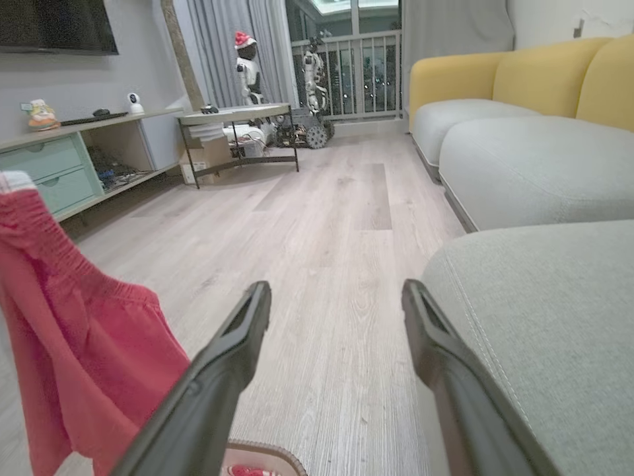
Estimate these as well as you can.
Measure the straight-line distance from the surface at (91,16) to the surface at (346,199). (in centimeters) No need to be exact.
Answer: 205
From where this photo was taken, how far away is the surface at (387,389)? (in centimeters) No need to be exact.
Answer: 69
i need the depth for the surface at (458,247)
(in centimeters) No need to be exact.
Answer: 52
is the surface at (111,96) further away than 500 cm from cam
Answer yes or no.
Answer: No
